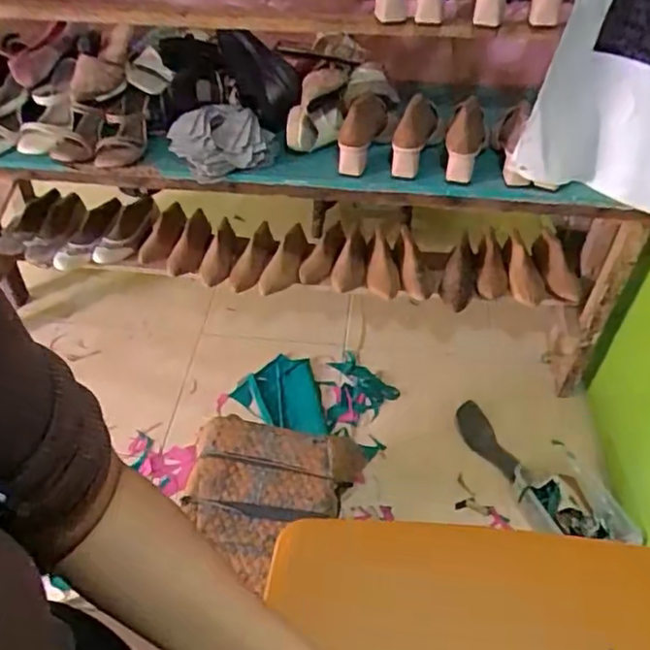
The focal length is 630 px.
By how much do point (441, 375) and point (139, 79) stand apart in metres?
0.980

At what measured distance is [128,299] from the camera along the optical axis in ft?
5.761

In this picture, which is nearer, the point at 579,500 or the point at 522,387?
the point at 579,500

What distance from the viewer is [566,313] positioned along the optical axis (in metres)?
1.481

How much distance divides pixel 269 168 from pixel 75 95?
42.4 cm

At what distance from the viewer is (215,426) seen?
1204mm

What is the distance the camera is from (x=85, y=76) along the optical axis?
1.239 m

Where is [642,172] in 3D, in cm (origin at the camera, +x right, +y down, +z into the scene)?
(54.6, -26.3, 108.2)

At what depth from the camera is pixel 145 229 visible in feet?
5.110

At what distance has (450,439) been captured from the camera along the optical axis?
1.465m

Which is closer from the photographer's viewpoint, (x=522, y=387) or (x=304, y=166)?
(x=304, y=166)

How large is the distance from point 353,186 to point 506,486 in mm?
716

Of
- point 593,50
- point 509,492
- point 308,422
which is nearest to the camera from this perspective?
point 593,50

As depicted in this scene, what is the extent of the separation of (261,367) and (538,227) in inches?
32.64

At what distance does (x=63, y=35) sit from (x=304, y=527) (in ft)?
3.765

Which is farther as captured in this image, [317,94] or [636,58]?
[317,94]

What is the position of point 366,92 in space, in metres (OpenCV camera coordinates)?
(0.079, -0.444, 1.204)

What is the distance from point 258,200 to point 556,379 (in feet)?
3.325

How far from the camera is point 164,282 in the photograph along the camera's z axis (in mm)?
1782

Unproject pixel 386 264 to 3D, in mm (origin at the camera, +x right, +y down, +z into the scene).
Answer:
(148, -146, 1511)

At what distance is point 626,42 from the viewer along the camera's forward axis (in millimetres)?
992

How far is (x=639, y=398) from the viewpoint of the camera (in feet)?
4.835

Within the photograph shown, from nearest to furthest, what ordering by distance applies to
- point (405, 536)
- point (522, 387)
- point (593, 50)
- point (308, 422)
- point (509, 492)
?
point (405, 536) → point (593, 50) → point (509, 492) → point (308, 422) → point (522, 387)
